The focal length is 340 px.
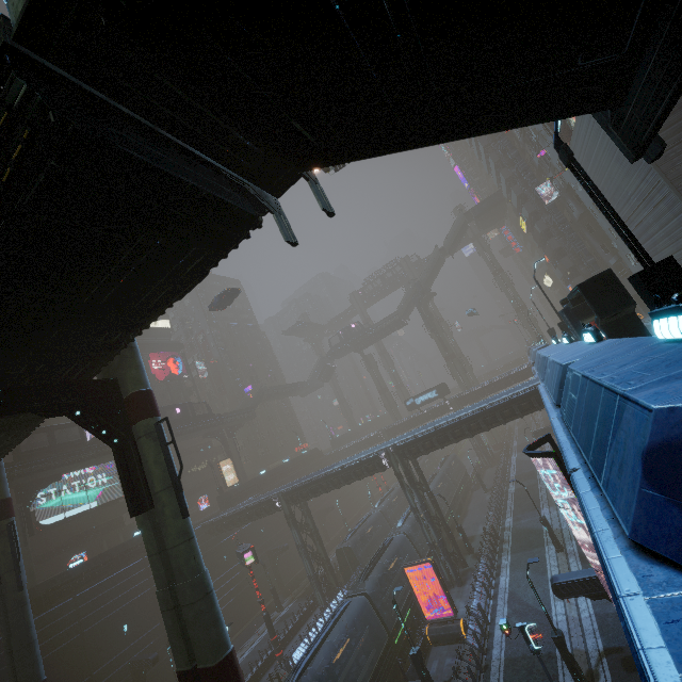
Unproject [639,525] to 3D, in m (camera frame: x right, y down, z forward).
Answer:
(2.00, 1.24, 2.28)

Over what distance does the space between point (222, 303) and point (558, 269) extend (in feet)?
149

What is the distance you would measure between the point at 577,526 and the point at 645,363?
32.5m

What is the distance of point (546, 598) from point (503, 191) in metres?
52.0

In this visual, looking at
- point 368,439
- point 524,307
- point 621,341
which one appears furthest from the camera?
point 524,307

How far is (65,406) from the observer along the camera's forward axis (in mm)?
11242

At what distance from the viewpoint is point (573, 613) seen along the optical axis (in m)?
19.7

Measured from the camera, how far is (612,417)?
321 centimetres

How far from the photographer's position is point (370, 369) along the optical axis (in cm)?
7350

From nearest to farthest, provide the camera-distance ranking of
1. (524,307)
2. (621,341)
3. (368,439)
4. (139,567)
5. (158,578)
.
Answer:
(621,341) → (158,578) → (139,567) → (368,439) → (524,307)

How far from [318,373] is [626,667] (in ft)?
202

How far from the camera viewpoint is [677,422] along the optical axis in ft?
6.99

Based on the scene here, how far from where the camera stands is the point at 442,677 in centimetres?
1959

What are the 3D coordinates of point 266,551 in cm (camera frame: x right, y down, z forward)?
(-983, 2795, 4528)

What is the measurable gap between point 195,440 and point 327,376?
2867 centimetres

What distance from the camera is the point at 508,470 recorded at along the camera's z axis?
48688 millimetres

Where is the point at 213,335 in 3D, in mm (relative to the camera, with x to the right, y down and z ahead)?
(-26561, -1222, 71125)

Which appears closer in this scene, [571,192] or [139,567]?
[139,567]

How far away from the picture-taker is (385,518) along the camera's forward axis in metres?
40.3

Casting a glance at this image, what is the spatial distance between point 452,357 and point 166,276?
62632 millimetres

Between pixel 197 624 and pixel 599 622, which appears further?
pixel 599 622

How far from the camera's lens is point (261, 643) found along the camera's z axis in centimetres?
3306

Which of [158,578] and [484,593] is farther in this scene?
[484,593]
